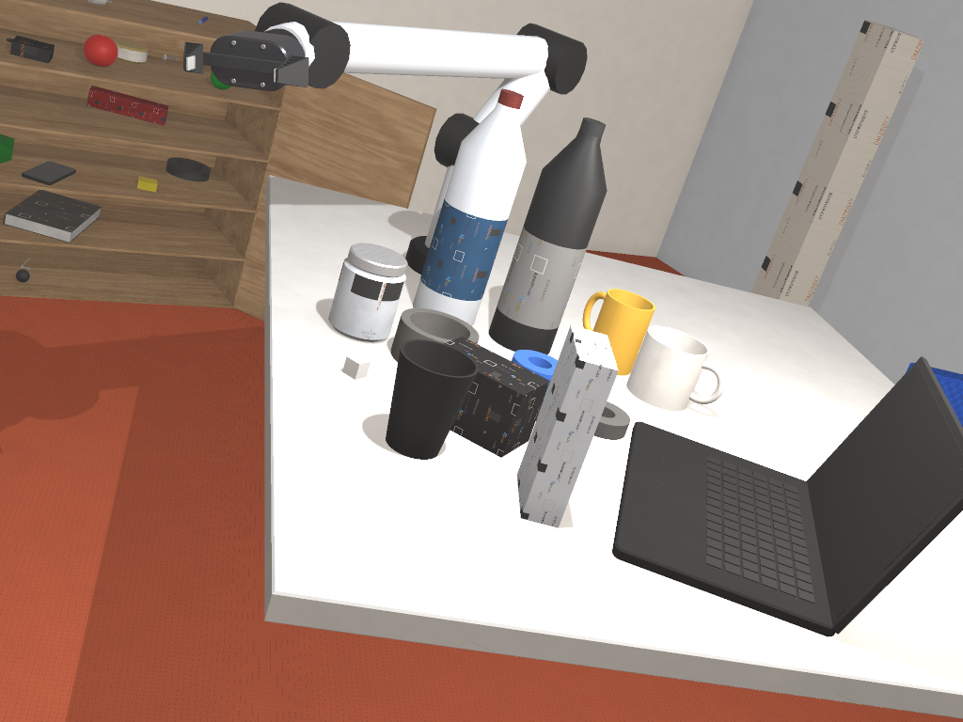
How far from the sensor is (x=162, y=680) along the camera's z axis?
1.706m

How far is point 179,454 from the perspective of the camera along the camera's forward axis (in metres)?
2.289

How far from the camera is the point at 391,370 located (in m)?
1.355

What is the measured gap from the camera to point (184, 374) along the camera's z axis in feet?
8.542

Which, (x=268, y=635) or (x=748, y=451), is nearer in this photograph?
(x=748, y=451)

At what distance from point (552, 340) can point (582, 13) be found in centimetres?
277.8

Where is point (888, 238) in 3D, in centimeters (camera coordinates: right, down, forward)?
(137.6, -41.5, 391.9)

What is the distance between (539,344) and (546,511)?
1.443 feet

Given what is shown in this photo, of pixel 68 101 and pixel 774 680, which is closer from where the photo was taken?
pixel 774 680

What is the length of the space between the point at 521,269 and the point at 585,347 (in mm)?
420

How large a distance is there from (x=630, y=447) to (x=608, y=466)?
5.5cm

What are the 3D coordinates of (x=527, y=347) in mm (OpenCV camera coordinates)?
(60, -18, 1528)

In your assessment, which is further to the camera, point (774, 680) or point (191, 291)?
point (191, 291)

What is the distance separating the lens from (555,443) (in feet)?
3.599

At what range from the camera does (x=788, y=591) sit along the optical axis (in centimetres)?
113.0

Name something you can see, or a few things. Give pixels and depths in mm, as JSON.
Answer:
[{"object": "bottle", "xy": [552, 244], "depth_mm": 1474}, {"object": "jar", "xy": [368, 292], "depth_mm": 1377}]

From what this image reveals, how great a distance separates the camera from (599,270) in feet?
6.579

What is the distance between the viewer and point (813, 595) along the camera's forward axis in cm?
113.8
